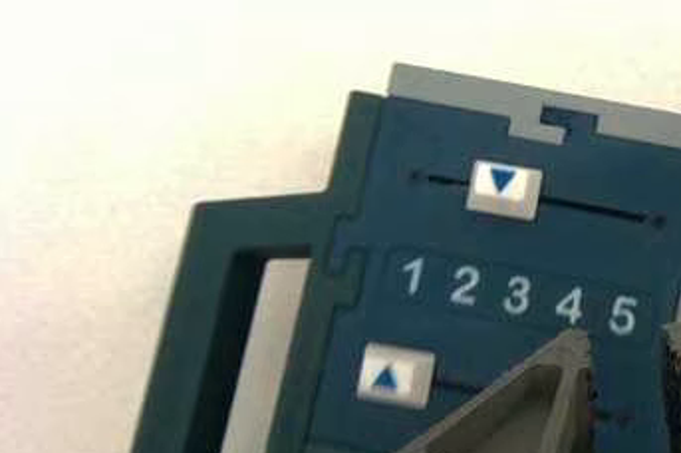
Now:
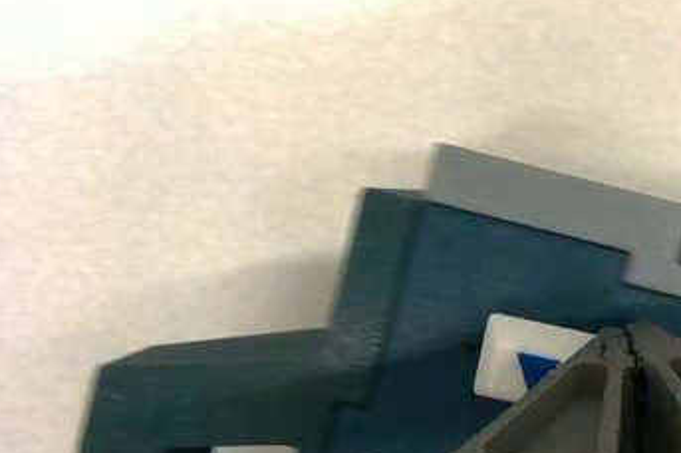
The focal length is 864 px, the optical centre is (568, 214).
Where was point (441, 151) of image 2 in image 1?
[397, 67]
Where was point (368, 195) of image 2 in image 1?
[353, 95]
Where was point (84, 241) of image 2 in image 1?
[171, 205]
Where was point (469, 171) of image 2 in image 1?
[414, 77]
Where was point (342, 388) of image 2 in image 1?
[341, 207]
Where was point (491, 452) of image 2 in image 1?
on the gripper
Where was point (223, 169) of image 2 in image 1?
[266, 151]
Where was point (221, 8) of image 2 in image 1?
[266, 46]
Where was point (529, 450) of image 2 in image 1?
on the gripper
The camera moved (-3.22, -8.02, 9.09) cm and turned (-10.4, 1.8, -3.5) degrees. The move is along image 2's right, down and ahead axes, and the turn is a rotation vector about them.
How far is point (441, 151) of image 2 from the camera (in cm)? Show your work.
Match in image 1: (397, 67)
Lens distortion: small
With the camera's turn undone = (397, 67) rotated by (10.4, -1.8, 3.5) degrees = (374, -115)
Parallax in y = -115 - 151 = -266 px
Pixels from centre = -115 - 214 = -329 px
Depth = (focal length * move down - pixels from centre * move ahead) / parallax = (864 * (-8.02) - (-329) * 9.09) / (-266) = (-6929.28 - (-2990.61)) / (-266) = -3938.67 / (-266) = 14.8 cm
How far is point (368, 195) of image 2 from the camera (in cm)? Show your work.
Match in image 1: (353, 95)
Lens distortion: small
With the camera's turn undone = (353, 95) rotated by (10.4, -1.8, 3.5) degrees = (327, -87)
Parallax in y = -87 - 195 = -282 px
Pixels from centre = -87 - 214 = -301 px
Depth = (focal length * move down - pixels from centre * move ahead) / parallax = (864 * (-8.02) - (-301) * 9.09) / (-282) = (-6929.28 - (-2736.09)) / (-282) = -4193.19 / (-282) = 14.9 cm
